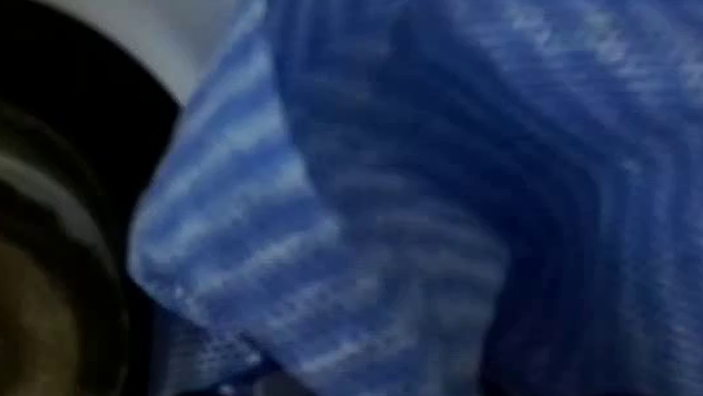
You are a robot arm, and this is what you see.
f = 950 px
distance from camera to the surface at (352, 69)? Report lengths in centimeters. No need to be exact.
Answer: Approximately 12 centimeters.
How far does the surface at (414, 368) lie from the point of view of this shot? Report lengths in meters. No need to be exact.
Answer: Roughly 0.11 meters.
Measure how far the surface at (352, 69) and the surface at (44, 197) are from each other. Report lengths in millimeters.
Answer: It comes to 48 millimeters.
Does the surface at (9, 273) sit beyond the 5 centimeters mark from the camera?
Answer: Yes.
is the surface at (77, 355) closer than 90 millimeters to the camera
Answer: No.
